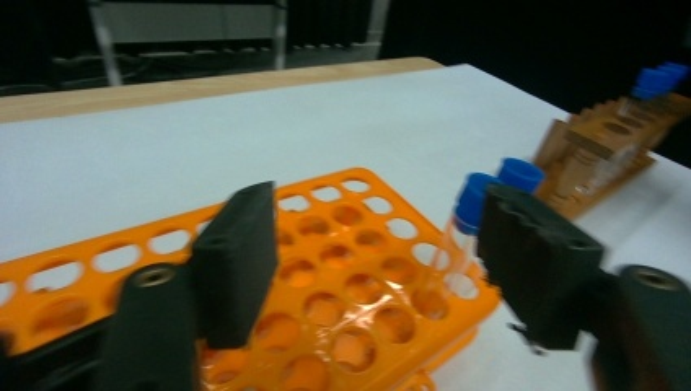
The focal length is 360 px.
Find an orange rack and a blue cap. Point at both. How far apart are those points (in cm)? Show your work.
Orange rack: pixel (344, 338), depth ~ 14.9 cm
Blue cap: pixel (522, 175), depth ~ 13.6 cm
Gap across the image ~ 9.6 cm
Depth gap = 14.9 - 13.6 = 1.3 cm
Distance = sqrt(gap across the image**2 + depth gap**2) = sqrt(9.6**2 + 1.3**2) = 9.7 cm
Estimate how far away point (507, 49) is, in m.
1.085
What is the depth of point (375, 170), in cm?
33.1
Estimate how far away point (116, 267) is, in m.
0.209
